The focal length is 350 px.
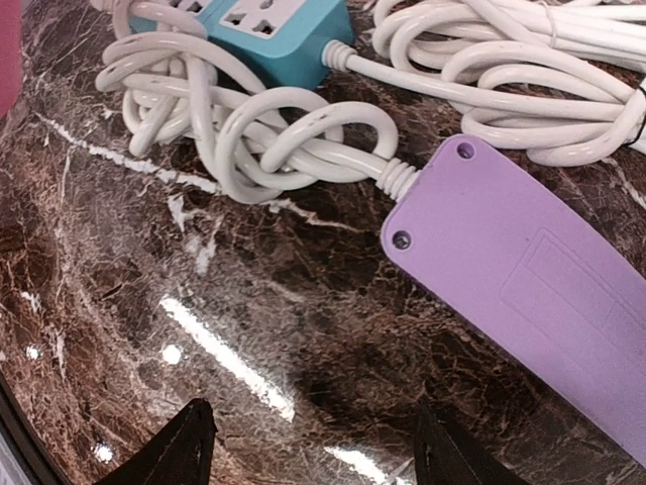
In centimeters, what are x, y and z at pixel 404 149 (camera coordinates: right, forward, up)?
(3.8, 13.7, 3.9)

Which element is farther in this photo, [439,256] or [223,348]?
[223,348]

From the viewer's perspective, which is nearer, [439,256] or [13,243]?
[439,256]

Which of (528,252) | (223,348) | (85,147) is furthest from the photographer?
(85,147)

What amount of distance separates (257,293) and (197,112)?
0.08 m

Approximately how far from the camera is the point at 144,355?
0.15 metres

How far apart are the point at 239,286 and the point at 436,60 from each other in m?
0.13

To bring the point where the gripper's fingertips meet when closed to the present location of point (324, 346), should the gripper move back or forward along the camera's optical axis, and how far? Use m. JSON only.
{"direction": "forward", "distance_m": 0.040}

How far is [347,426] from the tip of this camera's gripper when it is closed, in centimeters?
4.2

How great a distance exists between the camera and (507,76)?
0.336ft

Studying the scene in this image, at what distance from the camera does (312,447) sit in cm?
12.8

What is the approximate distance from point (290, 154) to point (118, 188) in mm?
116

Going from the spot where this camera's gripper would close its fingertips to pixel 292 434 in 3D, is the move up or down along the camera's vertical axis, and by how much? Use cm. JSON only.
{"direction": "down", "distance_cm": 2.9}

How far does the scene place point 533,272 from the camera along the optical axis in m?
0.09

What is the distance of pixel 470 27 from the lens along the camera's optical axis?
0.362ft

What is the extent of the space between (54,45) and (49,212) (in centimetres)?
18.5

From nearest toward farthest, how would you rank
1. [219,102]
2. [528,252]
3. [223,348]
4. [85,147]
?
[528,252] → [219,102] → [223,348] → [85,147]

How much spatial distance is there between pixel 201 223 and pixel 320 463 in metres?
0.12

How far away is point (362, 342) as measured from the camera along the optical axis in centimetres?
13.0

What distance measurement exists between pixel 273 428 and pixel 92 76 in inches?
10.03

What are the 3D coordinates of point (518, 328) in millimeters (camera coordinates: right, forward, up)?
(61, 89, -26)

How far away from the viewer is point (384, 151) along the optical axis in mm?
118

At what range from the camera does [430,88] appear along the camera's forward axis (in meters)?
0.12

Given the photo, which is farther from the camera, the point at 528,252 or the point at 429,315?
the point at 429,315

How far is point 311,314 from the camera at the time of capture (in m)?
0.14

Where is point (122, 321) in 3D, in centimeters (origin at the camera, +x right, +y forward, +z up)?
(-9.9, 15.8, -4.1)

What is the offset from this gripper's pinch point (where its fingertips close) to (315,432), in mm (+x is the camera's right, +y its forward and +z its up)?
(0, 35, -26)
